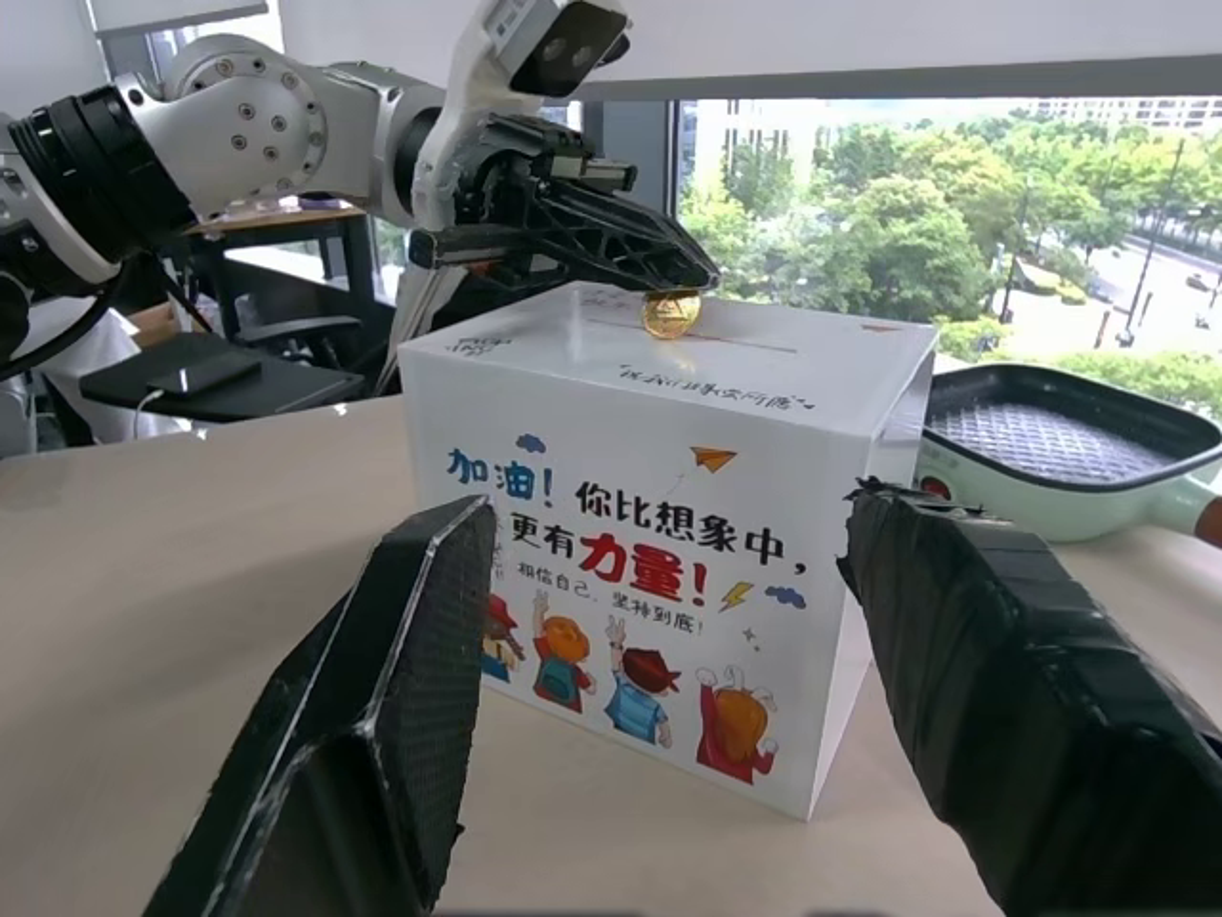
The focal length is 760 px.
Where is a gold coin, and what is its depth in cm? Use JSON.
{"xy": [669, 314], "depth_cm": 27.6}
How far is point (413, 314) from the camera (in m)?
0.332
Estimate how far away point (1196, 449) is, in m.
0.433
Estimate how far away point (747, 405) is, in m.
0.214
